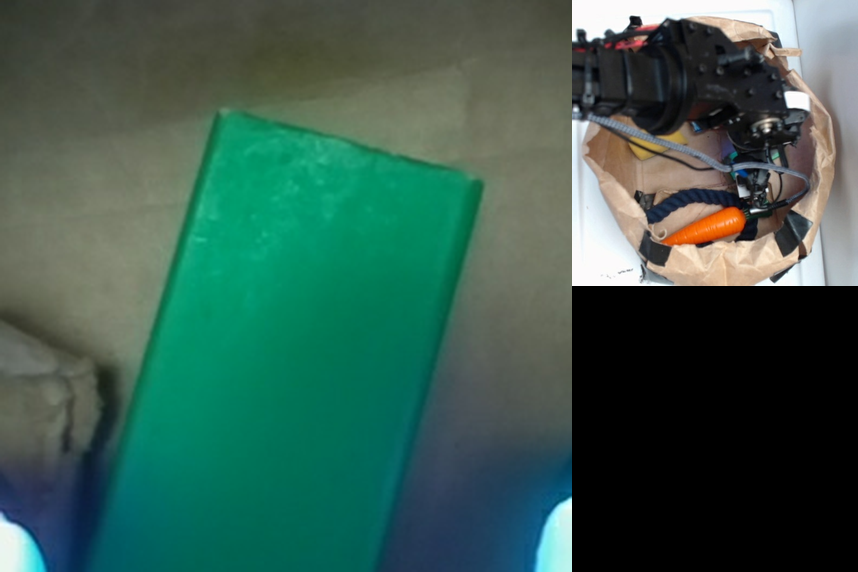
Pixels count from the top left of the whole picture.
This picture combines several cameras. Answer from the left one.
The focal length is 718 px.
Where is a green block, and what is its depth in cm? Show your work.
Position in the image: (280, 423)
Opposite edges: (138, 386), (406, 465)
Apparent span = √((406 - 138)² + (465 - 386)²) = 279 px
True span ≈ 2.7 cm
Depth = focal length · true span / apparent span = 718 · 2.7 / 279 = 6.9 cm
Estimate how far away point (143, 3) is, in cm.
7.5
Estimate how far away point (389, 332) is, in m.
0.070
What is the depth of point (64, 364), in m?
0.087
